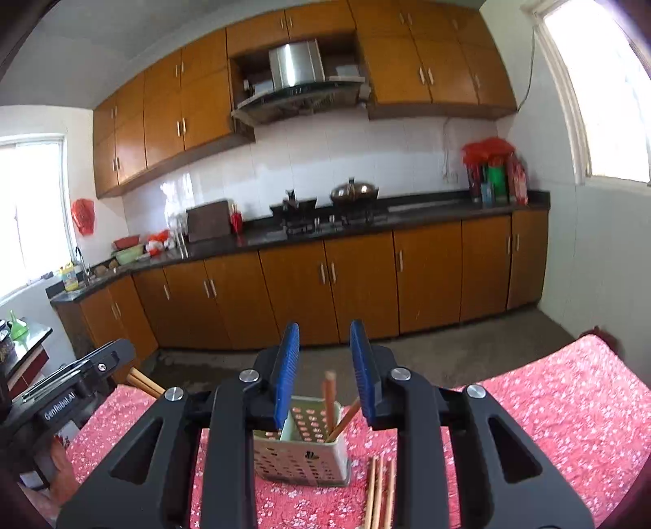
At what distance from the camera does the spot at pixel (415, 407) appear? 0.06 m.
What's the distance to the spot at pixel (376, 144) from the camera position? 1.66 m.
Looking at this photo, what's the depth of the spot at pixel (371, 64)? 1.17 m.
